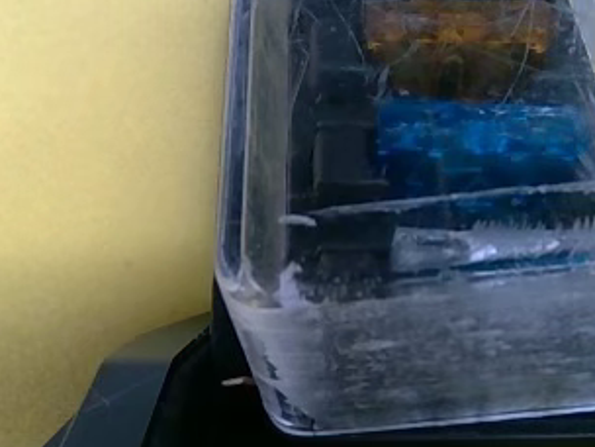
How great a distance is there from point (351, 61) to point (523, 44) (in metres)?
0.017

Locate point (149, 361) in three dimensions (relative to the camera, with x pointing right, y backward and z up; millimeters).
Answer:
(-14, -73, -13)

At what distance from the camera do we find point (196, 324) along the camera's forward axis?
80 millimetres

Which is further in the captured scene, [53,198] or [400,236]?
[53,198]

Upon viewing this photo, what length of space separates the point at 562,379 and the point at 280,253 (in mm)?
27

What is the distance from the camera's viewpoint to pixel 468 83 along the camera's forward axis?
0.237ft

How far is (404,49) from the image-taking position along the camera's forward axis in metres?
0.076

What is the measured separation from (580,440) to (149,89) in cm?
9.1

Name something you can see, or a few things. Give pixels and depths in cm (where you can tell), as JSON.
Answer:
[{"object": "fuse box", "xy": [333, 138], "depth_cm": 6.8}, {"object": "clear cover", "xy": [318, 42]}]

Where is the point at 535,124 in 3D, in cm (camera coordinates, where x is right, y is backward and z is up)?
(2.1, -6.8, 0.9)

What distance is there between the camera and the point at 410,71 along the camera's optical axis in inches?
2.91

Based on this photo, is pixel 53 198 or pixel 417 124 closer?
pixel 417 124

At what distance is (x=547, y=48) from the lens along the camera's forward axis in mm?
74

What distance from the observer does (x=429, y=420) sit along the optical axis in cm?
6.7

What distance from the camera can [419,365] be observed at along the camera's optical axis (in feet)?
0.206

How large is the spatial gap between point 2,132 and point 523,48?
8.6cm

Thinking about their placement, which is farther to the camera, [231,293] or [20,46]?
[20,46]

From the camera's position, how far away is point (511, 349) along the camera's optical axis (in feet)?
0.203
